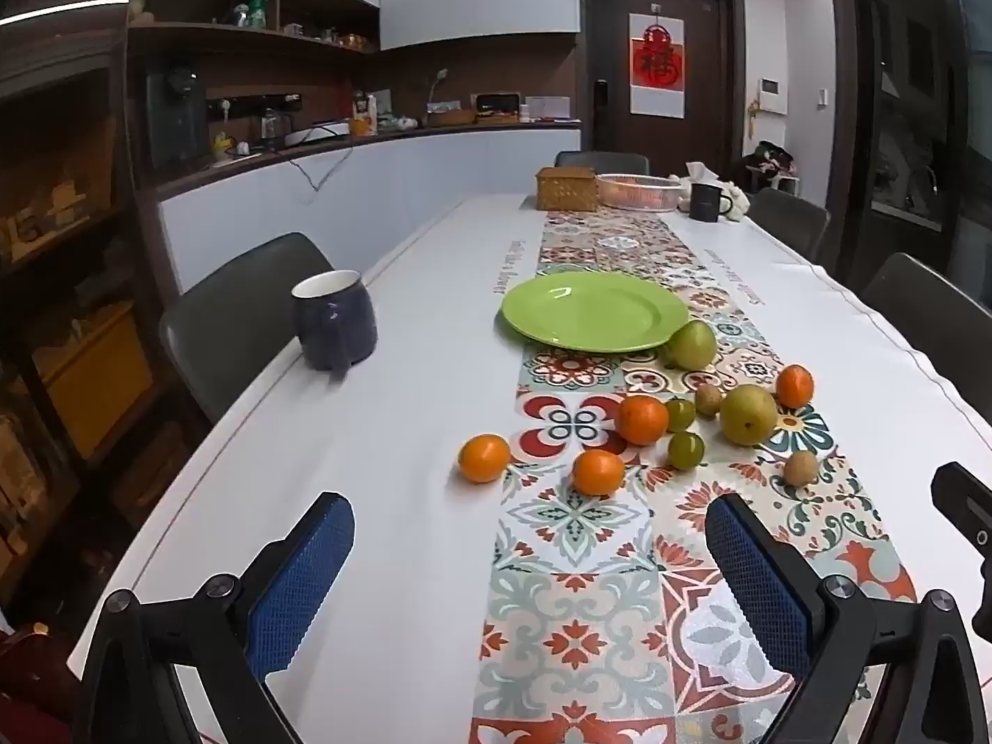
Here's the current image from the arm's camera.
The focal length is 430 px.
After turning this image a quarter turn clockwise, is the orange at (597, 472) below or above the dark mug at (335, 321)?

Below

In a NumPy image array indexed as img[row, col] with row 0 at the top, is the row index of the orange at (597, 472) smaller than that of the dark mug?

No

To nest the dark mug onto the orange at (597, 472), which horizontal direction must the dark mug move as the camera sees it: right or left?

Right

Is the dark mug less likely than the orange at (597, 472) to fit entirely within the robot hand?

Yes

